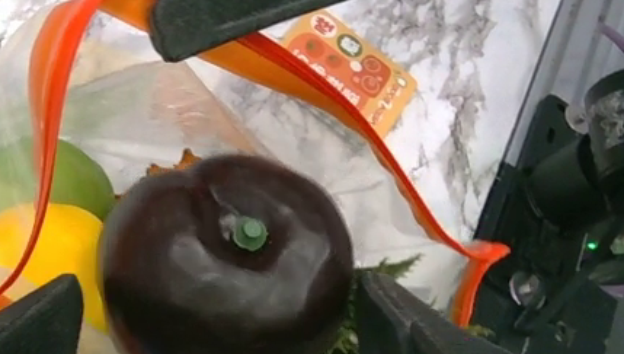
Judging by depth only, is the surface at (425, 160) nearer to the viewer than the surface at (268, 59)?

no

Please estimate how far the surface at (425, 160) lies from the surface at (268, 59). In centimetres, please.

35.5 centimeters

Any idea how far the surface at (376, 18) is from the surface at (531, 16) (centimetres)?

17.3 centimeters

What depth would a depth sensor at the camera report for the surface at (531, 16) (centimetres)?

62.0 centimeters

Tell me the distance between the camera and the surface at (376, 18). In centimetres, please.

54.0 centimeters

